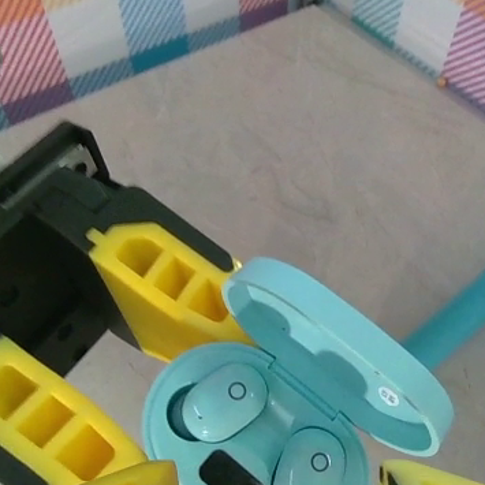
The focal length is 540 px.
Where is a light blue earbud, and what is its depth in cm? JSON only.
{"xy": [228, 399], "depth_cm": 12.5}
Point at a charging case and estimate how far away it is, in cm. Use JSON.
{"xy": [338, 376], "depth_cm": 13.2}
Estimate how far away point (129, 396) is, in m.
0.425
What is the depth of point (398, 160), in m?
0.579
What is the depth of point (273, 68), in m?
0.670
